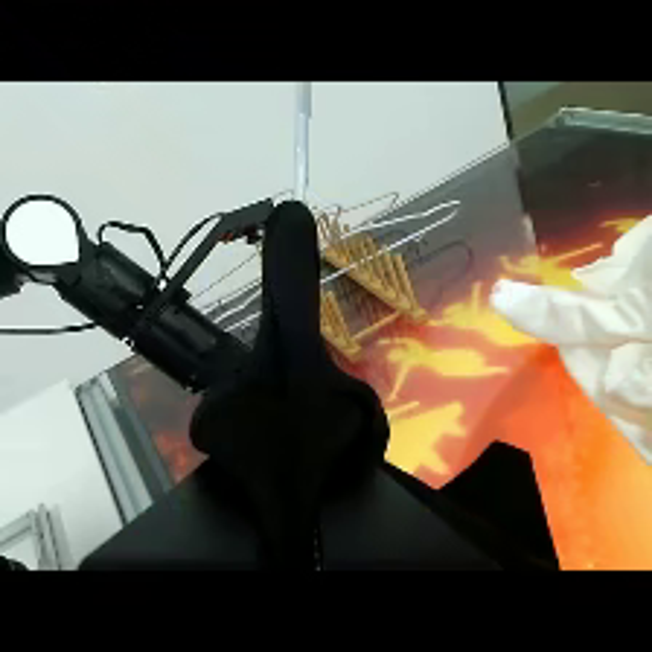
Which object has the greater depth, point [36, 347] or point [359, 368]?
point [36, 347]
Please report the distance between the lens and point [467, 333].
approximately 87.0 centimetres
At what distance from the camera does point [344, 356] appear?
approximately 92.6 centimetres
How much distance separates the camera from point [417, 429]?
approximately 75.3 centimetres
